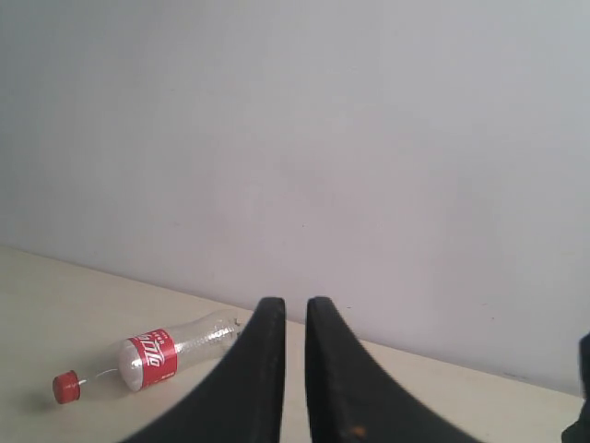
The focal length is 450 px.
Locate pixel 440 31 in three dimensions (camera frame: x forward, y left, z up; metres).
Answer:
(0.602, -0.193, 0.226)

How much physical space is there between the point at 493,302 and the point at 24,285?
0.752 meters

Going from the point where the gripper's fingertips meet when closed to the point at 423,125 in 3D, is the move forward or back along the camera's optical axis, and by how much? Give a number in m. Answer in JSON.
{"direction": "forward", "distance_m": 0.515}

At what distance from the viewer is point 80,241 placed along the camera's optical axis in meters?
0.864

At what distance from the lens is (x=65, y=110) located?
80.3cm

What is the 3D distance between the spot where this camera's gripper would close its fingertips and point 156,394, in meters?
0.497

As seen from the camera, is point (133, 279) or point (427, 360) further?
point (133, 279)

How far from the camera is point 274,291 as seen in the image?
768 mm

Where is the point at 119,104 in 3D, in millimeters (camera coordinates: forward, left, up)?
(770, 293, 166)

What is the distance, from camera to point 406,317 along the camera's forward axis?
0.710 m

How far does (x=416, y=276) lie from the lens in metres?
0.690

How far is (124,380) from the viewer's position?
1.778ft

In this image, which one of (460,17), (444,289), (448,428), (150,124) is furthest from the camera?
(150,124)

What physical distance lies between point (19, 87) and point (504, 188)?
0.824 meters

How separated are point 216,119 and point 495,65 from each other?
1.341ft

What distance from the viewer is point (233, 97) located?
0.707 meters

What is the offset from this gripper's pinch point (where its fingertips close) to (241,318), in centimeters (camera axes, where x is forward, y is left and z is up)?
(62.4, 8.4, -15.6)

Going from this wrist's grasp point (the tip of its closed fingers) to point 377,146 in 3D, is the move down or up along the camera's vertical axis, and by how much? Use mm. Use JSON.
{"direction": "up", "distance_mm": 115}

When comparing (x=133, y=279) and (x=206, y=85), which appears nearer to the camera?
(x=206, y=85)

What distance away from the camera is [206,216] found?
0.773 meters

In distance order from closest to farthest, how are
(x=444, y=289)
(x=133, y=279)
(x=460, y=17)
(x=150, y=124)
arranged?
(x=460, y=17) < (x=444, y=289) < (x=150, y=124) < (x=133, y=279)

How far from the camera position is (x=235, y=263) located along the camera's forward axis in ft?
2.552

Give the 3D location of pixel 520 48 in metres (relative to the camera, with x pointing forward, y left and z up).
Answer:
(0.580, -0.287, 0.196)

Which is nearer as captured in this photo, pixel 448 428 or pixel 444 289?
pixel 448 428

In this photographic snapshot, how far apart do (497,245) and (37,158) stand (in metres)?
0.799

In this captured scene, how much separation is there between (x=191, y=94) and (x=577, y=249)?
60.3 cm

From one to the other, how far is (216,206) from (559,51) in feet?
1.753
